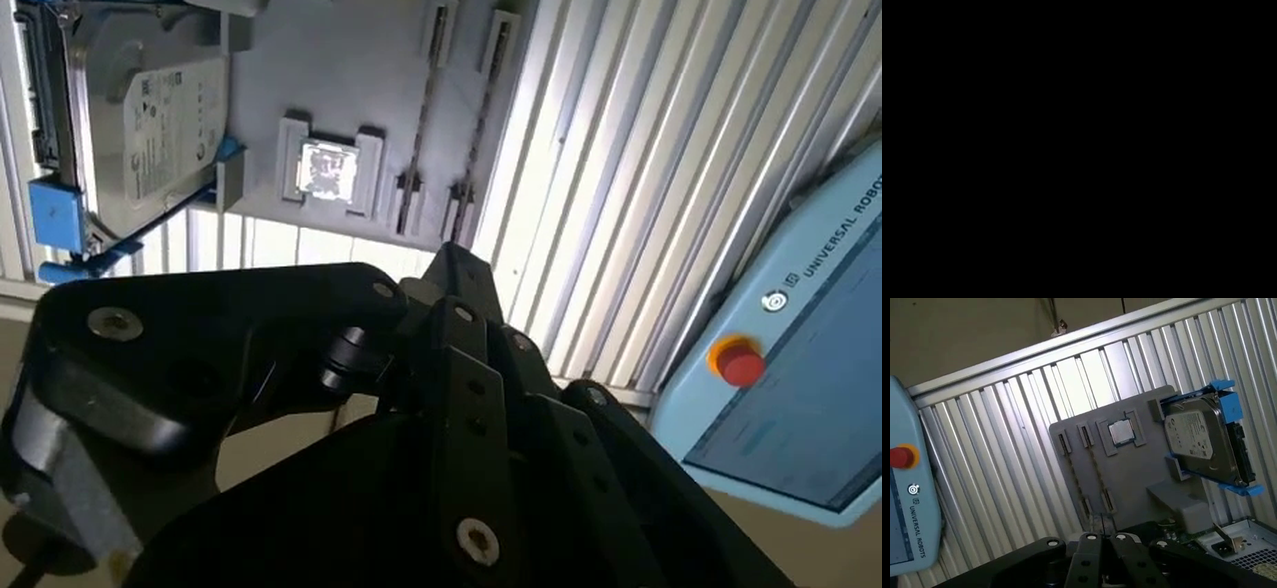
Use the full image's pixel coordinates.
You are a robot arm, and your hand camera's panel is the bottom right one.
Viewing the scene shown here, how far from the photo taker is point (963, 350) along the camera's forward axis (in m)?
1.101

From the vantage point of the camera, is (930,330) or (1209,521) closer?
(1209,521)

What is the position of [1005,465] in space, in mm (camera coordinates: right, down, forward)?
(-125, 32, 379)

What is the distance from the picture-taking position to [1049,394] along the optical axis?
0.374 meters

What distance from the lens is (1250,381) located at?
1.259ft

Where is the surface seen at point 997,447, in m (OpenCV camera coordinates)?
(-0.136, 0.003, 0.377)

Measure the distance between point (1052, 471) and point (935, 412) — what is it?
20.8cm

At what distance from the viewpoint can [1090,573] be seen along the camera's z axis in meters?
0.083

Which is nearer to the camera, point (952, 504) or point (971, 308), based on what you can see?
point (952, 504)

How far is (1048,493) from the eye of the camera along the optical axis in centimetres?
38.5

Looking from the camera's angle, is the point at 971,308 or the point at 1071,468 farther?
the point at 971,308

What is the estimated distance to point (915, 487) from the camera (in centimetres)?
34.5

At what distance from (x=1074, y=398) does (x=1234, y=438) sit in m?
0.228

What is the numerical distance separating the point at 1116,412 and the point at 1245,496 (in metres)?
0.263

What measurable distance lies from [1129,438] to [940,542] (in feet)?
1.135

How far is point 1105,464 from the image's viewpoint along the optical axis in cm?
37.6

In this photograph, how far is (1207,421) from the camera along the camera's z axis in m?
0.252

